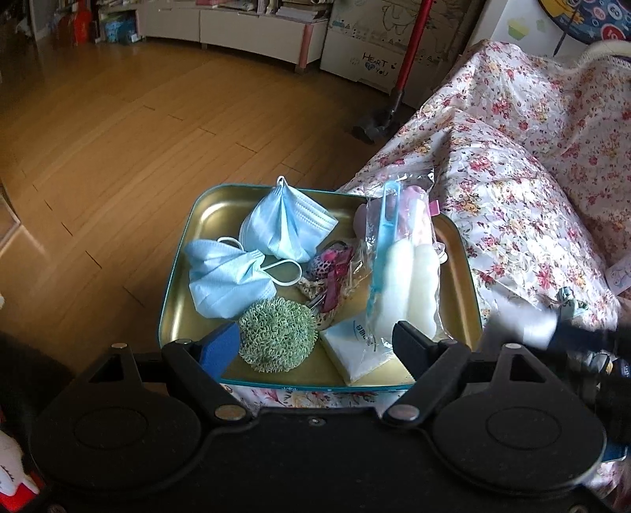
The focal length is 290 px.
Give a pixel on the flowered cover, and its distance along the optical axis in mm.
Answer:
(513,178), 450 mm

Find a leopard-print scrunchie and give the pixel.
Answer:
[327, 264]

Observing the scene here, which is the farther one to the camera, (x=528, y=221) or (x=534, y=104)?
(x=534, y=104)

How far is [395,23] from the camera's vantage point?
3.314ft

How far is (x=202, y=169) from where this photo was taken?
2.870 ft

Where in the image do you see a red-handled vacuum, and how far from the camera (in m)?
[406,71], 0.872 m

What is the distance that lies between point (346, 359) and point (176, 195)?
775mm

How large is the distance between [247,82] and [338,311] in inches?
52.76

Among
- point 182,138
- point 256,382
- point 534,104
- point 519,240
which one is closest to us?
point 256,382

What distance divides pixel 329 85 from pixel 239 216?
1.28 m

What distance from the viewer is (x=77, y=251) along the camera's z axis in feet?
2.12

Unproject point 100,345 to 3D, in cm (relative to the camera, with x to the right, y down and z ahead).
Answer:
(-52.9, 21.3, 54.4)

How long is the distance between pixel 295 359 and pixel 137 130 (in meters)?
1.17

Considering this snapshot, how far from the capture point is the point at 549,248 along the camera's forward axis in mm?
385

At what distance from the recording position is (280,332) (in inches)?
8.66

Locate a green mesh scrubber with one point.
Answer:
[276,336]

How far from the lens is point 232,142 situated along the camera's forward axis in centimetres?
96.3

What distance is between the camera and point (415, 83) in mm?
1177

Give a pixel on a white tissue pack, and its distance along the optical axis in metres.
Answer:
[351,351], 0.239 metres

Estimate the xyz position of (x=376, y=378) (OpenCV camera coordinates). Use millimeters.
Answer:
(51, 107, 242)

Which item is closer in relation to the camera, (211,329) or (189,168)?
(211,329)

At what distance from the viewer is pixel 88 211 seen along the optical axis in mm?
717

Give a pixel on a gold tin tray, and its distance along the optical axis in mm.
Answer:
(185, 284), 273 mm
